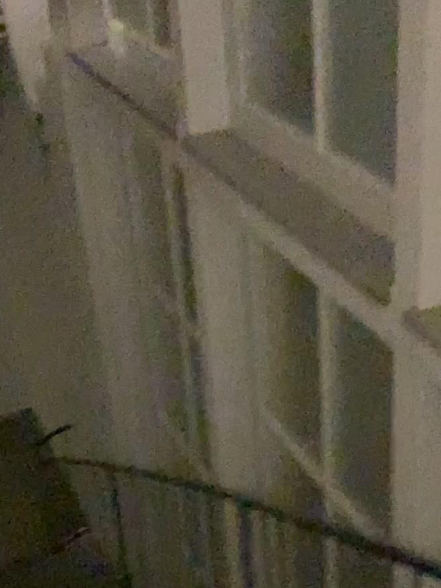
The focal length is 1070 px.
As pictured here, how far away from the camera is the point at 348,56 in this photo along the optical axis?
9.95ft

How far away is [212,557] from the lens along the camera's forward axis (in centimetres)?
467

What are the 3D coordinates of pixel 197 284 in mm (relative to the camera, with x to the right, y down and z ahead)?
(-94, -36, 4429)

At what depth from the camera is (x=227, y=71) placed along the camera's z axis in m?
3.96

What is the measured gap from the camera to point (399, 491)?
2.98 meters

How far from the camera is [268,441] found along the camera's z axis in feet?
14.4

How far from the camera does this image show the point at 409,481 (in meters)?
2.95

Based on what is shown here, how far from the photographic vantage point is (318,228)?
3.30m

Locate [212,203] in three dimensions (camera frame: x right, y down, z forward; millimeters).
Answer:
(-30, -344, 4204)

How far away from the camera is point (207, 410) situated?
15.1 feet

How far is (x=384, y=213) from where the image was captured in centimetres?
309
